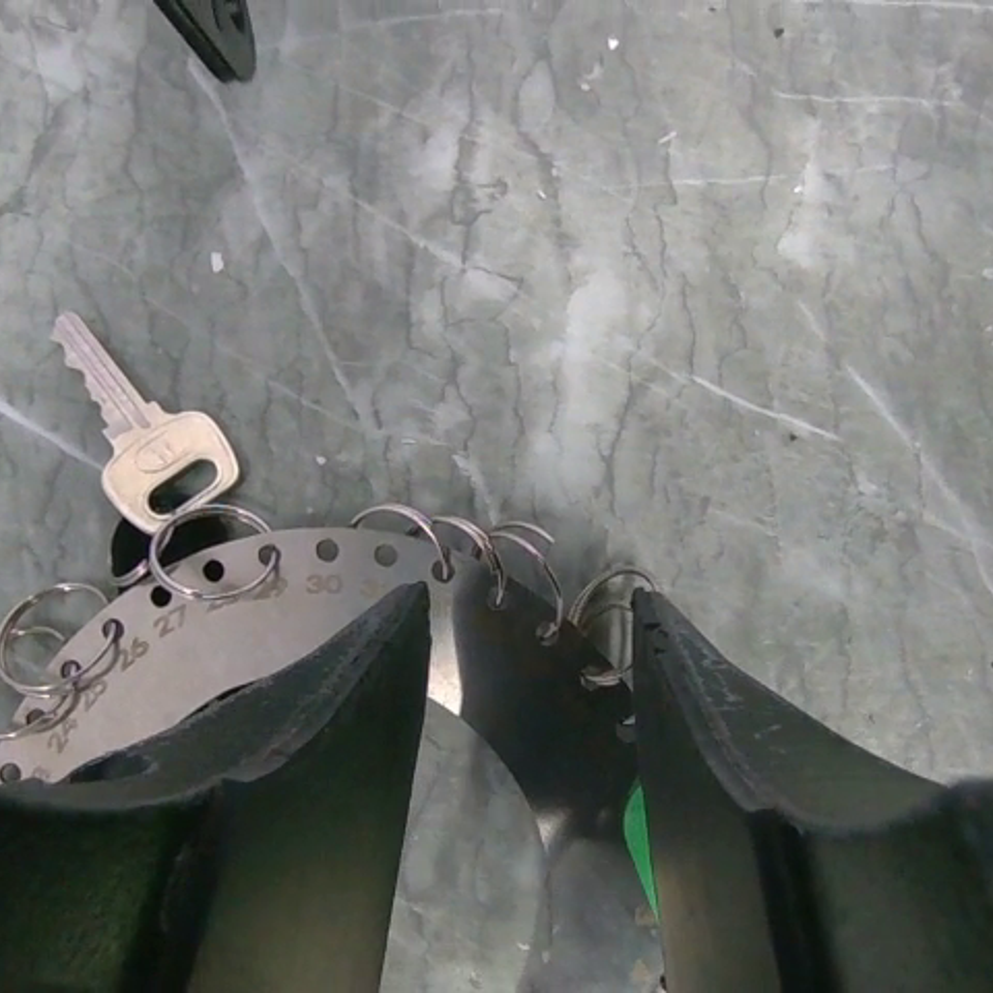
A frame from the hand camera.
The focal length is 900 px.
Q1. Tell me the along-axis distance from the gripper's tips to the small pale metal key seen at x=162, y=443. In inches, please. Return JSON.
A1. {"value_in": 1.6}

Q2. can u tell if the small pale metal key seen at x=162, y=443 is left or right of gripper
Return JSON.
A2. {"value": "left"}

